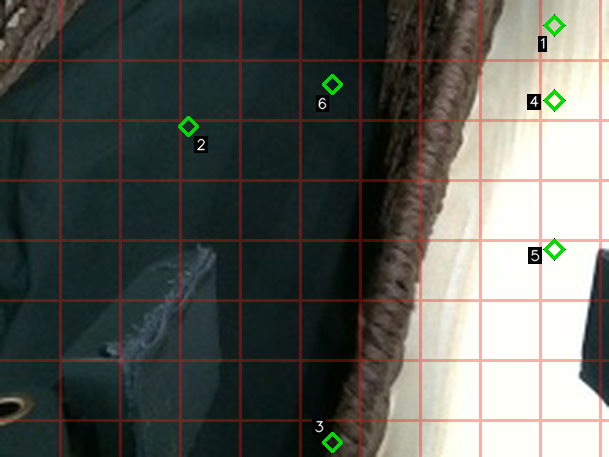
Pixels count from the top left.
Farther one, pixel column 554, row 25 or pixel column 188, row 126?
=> Pixel column 554, row 25.
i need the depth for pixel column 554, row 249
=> 24.9 cm.
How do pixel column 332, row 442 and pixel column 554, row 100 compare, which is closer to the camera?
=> Pixel column 332, row 442.
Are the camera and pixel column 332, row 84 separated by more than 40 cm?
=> No.
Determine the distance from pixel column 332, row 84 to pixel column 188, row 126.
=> 6.5 cm.
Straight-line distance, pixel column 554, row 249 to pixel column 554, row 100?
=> 7.6 cm.
